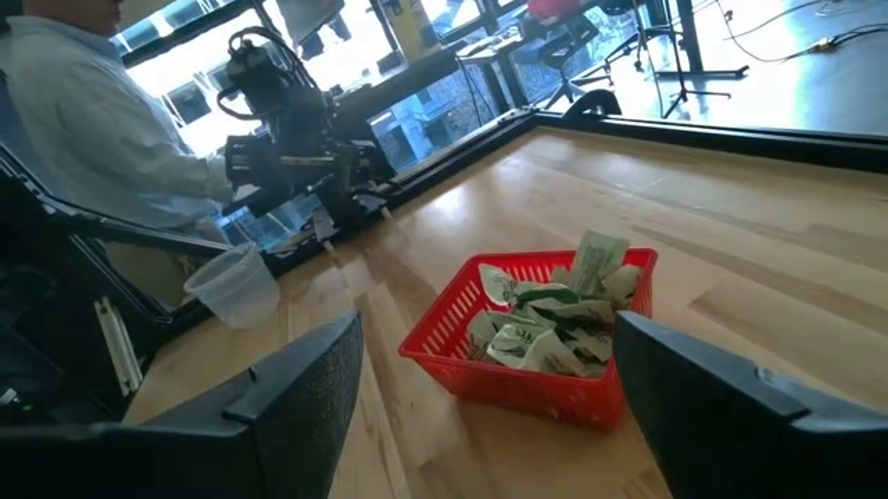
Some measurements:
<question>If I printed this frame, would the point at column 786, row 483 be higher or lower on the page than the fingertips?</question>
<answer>Lower</answer>
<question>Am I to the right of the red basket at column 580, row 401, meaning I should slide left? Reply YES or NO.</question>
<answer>NO</answer>
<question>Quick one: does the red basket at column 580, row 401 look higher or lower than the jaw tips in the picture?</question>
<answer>Lower</answer>
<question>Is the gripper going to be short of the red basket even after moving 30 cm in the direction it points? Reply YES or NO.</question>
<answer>NO</answer>
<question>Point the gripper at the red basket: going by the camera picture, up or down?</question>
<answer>Down</answer>
